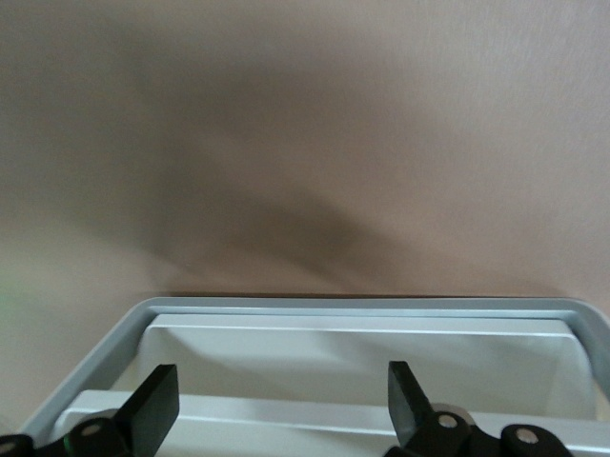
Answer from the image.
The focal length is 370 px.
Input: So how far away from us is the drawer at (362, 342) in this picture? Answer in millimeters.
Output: 216 mm
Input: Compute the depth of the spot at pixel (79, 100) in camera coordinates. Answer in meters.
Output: 0.203 m
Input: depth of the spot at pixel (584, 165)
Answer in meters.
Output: 0.168 m
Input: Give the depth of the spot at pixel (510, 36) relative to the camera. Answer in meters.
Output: 0.150 m
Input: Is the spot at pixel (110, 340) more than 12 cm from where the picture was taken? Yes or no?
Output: yes
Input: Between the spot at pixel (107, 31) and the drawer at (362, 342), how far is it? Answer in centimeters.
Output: 21.3 cm
